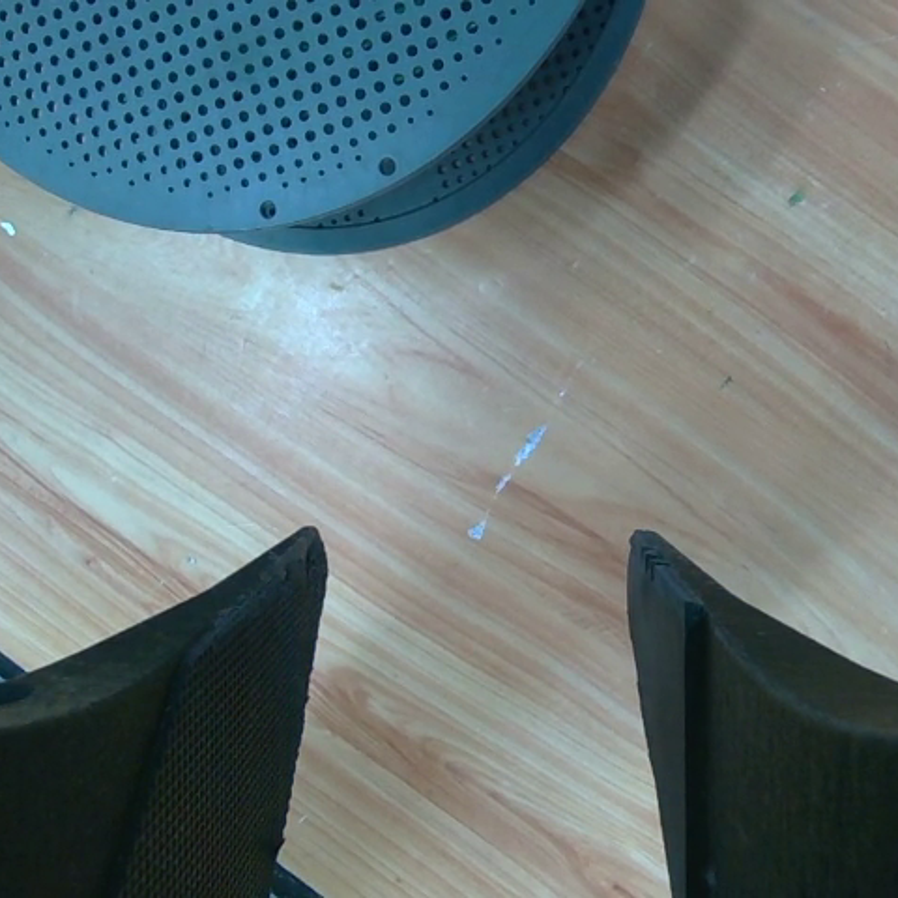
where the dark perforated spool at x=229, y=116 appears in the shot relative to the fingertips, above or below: Above.
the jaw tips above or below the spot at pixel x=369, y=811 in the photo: Above.
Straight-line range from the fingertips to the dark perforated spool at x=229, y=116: 11.5 cm.
